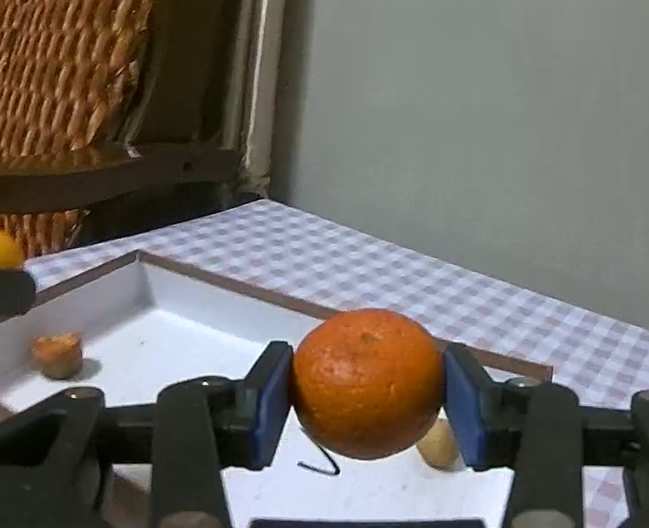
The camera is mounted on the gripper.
**Question:** What's the depth to the surface at (x=584, y=220) in m? Leave out the unit.
**Answer:** 0.58

**Question:** Using depth, how far is the surface at (x=60, y=419) from the surface at (x=639, y=315) in m? Leave out the unit.
**Answer:** 0.61

**Question:** Looking at this photo, what's the depth of the surface at (x=379, y=421) in m? Leave out the unit.
**Answer:** 0.12

**Question:** Is the camera more than 0.2m away from the surface at (x=60, y=419)? Yes or no?
**Answer:** no

**Question:** Find the distance between the surface at (x=49, y=496) and the camera. In m, please. Leave out the unit.
**Answer:** 0.06

**Question:** Work out how far the surface at (x=66, y=428) is from the camera's viewpoint. In m, please. Leave out the unit.
**Answer:** 0.08

